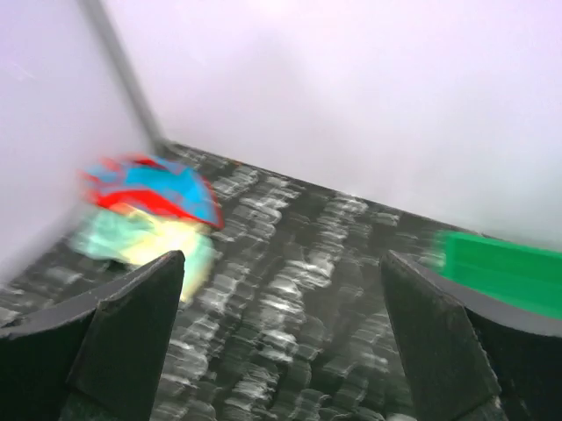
Which one is more in the foreground, the spot at <316, 15> or the spot at <236, 230>? Answer in JSON.
Answer: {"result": "spot at <316, 15>"}
Which one is more in the foreground, the spot at <126, 103> or the spot at <471, 23>? Answer in JSON.
Answer: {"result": "spot at <471, 23>"}
Which one is more in the foreground, the spot at <344, 67> or the spot at <479, 59>? Answer in JSON.
Answer: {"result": "spot at <479, 59>"}
For this image, determine the depth of the spot at <20, 114>. [millimeters] Answer in JSON.
Answer: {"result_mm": 628}
Between the spot at <471, 23> and the spot at <344, 67>, how far is it? [millimeters] Answer in JSON.
Answer: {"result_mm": 172}
